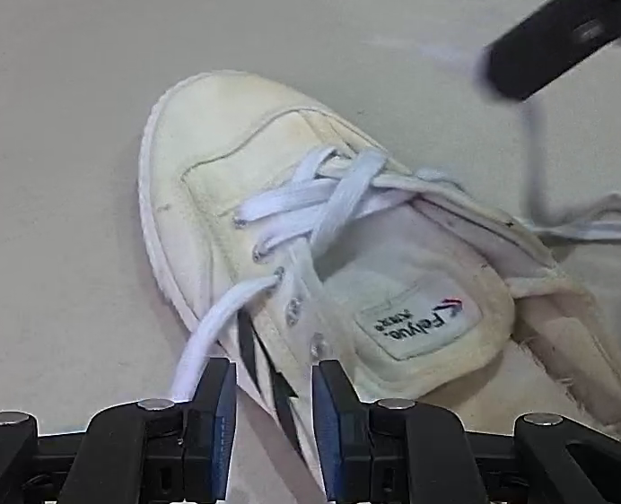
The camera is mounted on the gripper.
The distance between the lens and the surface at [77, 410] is 8.5 inches.
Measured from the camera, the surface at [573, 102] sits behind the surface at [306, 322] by 5.5 inches.
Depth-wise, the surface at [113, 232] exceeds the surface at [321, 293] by 2.6 inches.
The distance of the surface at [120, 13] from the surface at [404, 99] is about 7.1 inches.
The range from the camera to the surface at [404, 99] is 13.0 inches.
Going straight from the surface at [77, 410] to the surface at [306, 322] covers 3.4 inches.
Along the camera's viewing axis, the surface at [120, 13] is 14.9 inches out.
